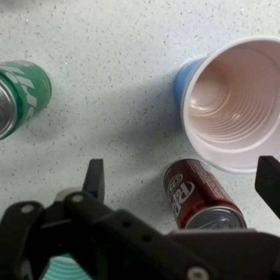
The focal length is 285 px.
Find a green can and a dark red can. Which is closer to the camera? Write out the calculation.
Green can: pixel (29, 87), depth ≈ 23.0 cm
Dark red can: pixel (196, 186), depth ≈ 26.5 cm
Compare the depths: 23.0 < 26.5
Closer: green can
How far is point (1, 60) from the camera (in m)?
0.296
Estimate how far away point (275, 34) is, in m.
0.296
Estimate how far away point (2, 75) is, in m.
0.201
